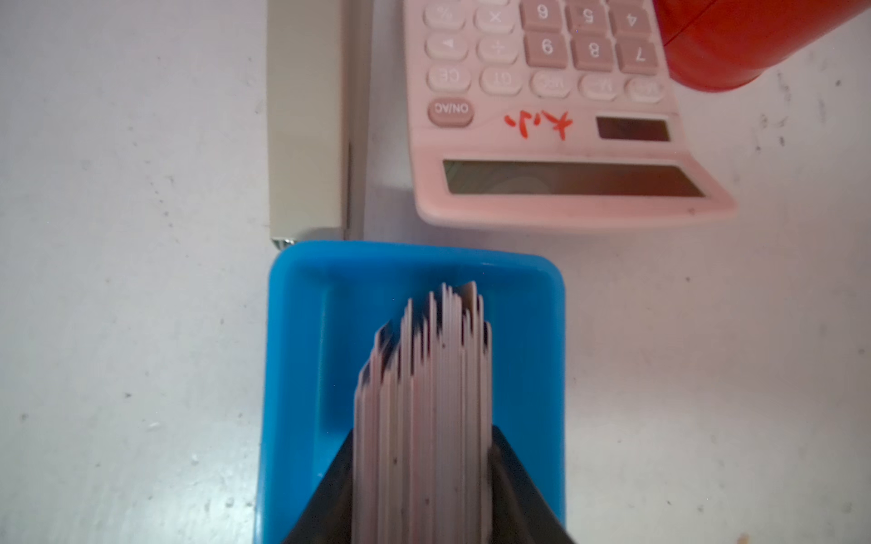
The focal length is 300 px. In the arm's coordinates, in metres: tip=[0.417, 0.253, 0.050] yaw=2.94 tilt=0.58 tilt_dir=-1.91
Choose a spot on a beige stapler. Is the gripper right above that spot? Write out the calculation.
Beige stapler: at (307, 119)
Where the gripper would land: (414, 444)
Error right in the picture ≈ -0.035 m
Error up in the picture ≈ 0.096 m
Picture right, in the arm's axes = (cos(yaw), sin(yaw)) = (cos(2.94), sin(2.94)) = (-0.980, 0.200)
Picture up, in the arm's axes = (-sin(yaw), cos(yaw)) = (-0.200, -0.980)
Move = error right × picture right + error up × picture up = -0.035 × (-0.980, 0.200) + 0.096 × (-0.200, -0.980) = (0.015, -0.101) m
Target = tip + move = (0.417, 0.253) + (0.015, -0.101) = (0.432, 0.152) m
Distance to move = √(0.015² + (-0.101)²) = 0.102 m
Lined up (within 0.02 m)? 0.102 ≥ 0.02, so no
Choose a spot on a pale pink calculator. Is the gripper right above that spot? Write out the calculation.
Pale pink calculator: at (543, 141)
Where the gripper would land: (414, 444)
Error right in the picture ≈ 0.050 m
Error up in the picture ≈ 0.100 m
Picture right, in the arm's axes = (cos(yaw), sin(yaw)) = (cos(2.94), sin(2.94)) = (-0.980, 0.200)
Picture up, in the arm's axes = (-sin(yaw), cos(yaw)) = (-0.200, -0.980)
Move = error right × picture right + error up × picture up = 0.050 × (-0.980, 0.200) + 0.100 × (-0.200, -0.980) = (-0.069, -0.088) m
Target = tip + move = (0.417, 0.253) + (-0.069, -0.088) = (0.348, 0.165) m
Distance to move = √((-0.069)² + (-0.088)²) = 0.112 m
Lined up (within 0.02 m)? 0.112 ≥ 0.02, so no
